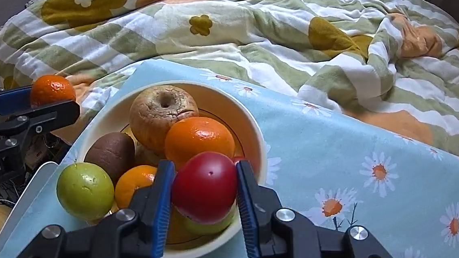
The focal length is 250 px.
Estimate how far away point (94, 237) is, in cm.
6.3
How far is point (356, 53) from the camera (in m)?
0.498
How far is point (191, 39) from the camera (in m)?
0.670
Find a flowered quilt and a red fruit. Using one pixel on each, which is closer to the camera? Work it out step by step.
Flowered quilt: at (288, 22), depth ≈ 62.0 cm
Red fruit: at (205, 186), depth ≈ 10.2 cm
Comparison: 10.2 < 62.0
Closer: red fruit
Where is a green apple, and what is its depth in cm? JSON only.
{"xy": [83, 188], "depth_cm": 18.2}
